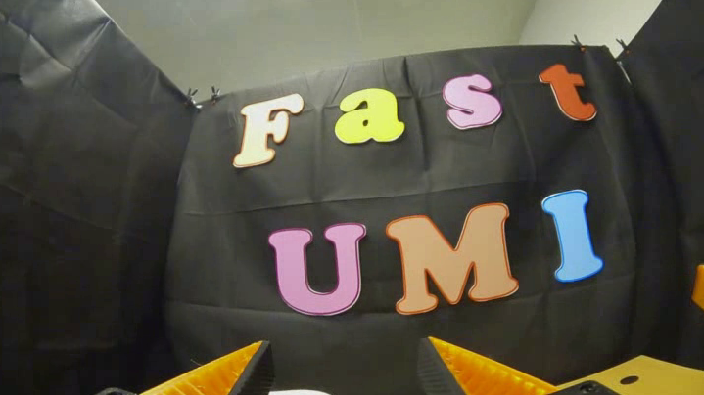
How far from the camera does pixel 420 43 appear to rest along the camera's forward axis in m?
2.227

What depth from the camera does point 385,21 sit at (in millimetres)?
1986

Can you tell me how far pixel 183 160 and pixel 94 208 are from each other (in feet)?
1.679

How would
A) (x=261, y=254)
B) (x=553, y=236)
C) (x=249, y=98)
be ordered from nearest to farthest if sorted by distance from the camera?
(x=553, y=236), (x=261, y=254), (x=249, y=98)

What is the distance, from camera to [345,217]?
0.841 metres

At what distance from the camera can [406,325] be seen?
2.326 ft

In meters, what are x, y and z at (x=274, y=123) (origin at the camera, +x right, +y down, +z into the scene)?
(-0.271, -0.294, 1.032)

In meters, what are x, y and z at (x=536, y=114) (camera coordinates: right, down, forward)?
(0.572, -0.287, 0.808)

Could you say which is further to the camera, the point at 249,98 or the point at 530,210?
the point at 249,98

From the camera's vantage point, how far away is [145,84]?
827 mm

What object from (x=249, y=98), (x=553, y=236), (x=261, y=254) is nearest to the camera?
(x=553, y=236)

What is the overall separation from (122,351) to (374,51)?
2.680 metres

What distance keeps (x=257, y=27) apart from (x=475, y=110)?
6.156 feet

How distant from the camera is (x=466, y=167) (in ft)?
2.653

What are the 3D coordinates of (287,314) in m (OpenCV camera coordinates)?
(-0.176, 0.365, 0.781)

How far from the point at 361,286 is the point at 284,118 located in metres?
0.684

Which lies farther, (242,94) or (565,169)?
(242,94)

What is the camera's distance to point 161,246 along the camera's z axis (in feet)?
2.985

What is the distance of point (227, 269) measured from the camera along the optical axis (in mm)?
868

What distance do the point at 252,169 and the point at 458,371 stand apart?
964 millimetres

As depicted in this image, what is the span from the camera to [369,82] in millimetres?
1010

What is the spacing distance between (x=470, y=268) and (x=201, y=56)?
8.291 ft
